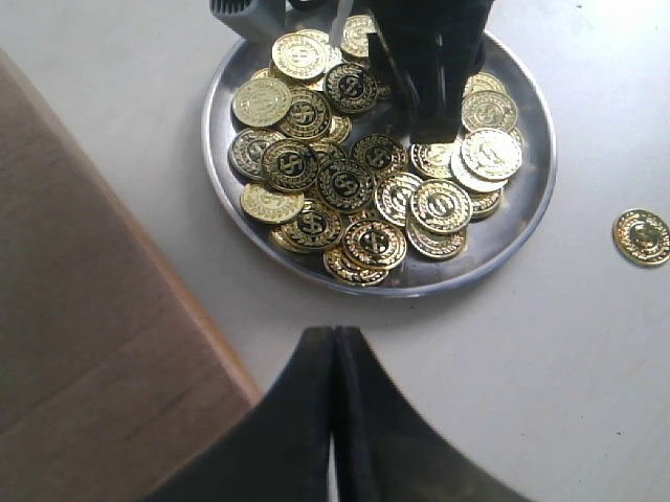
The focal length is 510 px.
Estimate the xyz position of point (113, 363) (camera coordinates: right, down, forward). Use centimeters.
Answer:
(-6.1, 3.8, 14.5)

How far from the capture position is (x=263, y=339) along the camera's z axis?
0.831 ft

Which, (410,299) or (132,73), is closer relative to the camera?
(410,299)

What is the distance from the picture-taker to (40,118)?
17.5 centimetres

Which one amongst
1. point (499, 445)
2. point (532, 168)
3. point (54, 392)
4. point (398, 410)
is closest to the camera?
point (398, 410)

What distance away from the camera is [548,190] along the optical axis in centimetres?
28.0

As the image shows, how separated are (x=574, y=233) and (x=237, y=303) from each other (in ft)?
0.614

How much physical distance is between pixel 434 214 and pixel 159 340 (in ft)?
0.558

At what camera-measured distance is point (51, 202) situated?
0.535 ft

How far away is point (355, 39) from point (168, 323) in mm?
235

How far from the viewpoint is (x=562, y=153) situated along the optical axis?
30.9 cm

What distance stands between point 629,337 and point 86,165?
0.860 feet

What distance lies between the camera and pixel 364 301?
264mm

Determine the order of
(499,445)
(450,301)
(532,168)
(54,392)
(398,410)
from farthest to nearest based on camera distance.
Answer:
(532,168), (450,301), (499,445), (54,392), (398,410)

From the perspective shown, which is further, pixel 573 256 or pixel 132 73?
pixel 132 73

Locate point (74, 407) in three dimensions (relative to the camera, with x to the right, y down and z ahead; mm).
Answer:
(-69, 48, 140)

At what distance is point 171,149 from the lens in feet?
0.961

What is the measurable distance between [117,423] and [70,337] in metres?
0.028

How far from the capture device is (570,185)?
11.81 inches

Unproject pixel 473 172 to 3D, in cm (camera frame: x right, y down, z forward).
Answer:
(7.9, -3.1, 28.9)

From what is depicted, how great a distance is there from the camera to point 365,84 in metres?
0.313

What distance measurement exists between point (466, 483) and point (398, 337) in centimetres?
19.8

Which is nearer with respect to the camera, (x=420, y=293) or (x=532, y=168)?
(x=420, y=293)
